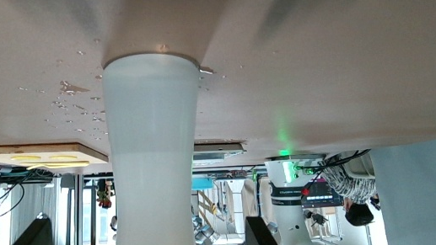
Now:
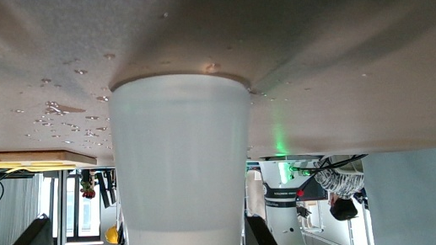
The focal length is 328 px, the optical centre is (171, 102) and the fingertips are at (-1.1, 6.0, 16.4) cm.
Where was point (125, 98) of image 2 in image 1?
[110, 79]
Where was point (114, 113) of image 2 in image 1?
[105, 93]
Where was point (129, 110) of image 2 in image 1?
[114, 91]
